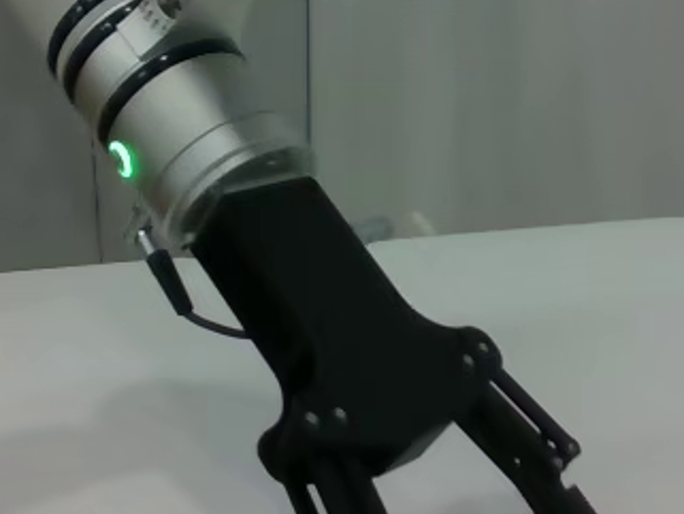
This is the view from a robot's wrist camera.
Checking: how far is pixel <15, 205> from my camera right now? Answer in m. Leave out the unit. 2.19
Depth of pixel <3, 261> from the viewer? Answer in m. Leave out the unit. 2.22
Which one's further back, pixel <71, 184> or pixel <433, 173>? pixel <71, 184>
